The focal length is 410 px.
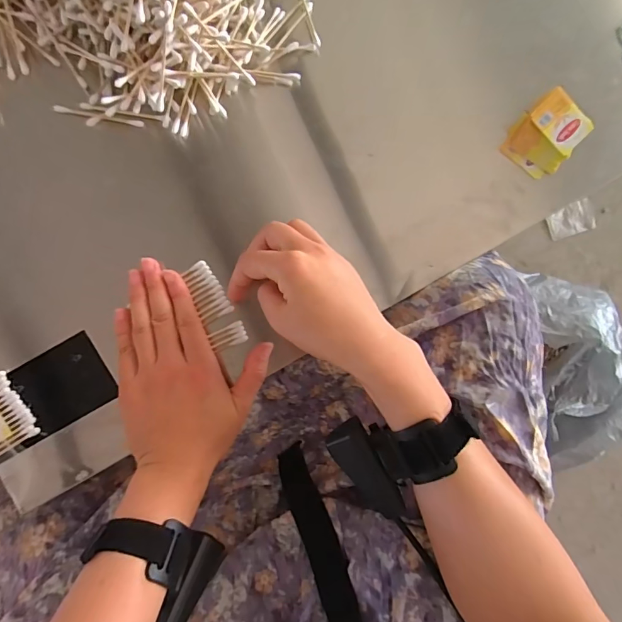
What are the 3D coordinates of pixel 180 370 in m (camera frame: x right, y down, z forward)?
(-0.098, 0.045, 0.314)

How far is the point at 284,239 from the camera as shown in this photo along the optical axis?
306 mm

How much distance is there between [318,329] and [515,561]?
7.21 inches

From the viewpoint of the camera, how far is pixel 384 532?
12.81 inches

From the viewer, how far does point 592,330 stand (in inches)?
29.33

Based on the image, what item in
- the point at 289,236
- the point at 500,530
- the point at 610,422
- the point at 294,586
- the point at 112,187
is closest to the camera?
the point at 500,530

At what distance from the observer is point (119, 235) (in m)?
1.717

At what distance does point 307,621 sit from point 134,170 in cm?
169.0

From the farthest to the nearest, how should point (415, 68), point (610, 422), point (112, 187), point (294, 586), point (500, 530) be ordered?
point (112, 187) > point (610, 422) > point (415, 68) > point (294, 586) > point (500, 530)

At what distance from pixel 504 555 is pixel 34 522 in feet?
1.243

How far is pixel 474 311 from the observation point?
32.4cm

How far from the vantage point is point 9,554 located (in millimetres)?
358

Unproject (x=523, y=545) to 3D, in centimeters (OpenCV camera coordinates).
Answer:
(12.9, 14.2, 24.6)

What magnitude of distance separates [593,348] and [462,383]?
2.059ft

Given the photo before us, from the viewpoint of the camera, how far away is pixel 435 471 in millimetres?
254

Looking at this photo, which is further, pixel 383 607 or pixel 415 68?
pixel 415 68

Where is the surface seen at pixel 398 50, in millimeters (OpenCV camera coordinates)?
(107, -319, 504)

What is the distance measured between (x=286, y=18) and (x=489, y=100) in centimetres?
23.7

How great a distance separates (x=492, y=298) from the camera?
316 millimetres

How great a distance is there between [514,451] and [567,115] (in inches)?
11.35

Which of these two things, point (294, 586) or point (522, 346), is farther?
point (294, 586)

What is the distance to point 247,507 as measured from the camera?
43.5 cm

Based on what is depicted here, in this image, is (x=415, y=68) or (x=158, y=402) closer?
(x=158, y=402)
